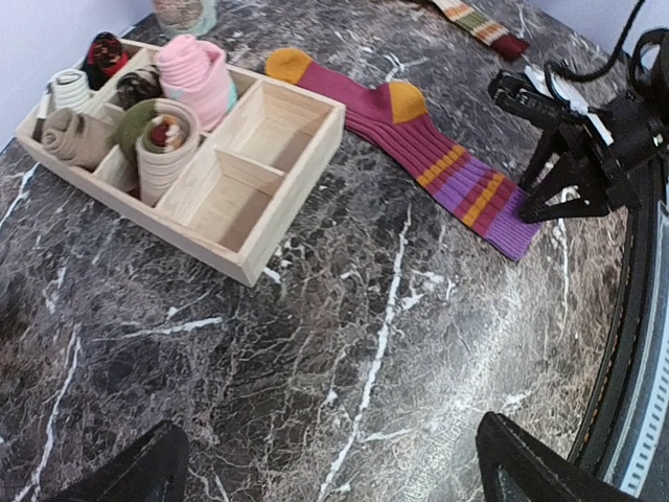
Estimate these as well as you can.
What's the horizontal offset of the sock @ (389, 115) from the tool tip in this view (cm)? Right by 6 centimeters
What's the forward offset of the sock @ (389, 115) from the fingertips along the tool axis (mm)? 293 millimeters
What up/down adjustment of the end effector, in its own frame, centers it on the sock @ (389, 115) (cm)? Up by 7 centimeters
